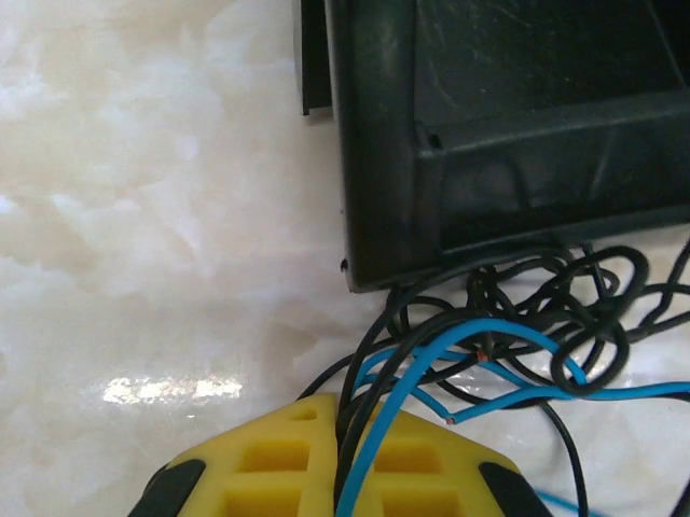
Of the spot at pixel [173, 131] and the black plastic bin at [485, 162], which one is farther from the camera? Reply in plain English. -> That's the spot at pixel [173, 131].
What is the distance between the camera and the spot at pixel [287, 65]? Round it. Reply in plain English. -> Maybe 12cm.
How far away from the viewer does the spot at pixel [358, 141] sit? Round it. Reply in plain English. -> Somewhere near 6cm.
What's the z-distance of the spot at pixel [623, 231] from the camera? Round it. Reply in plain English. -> Its depth is about 8cm.
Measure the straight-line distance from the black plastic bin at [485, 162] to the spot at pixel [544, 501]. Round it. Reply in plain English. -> Around 8cm, point to point.
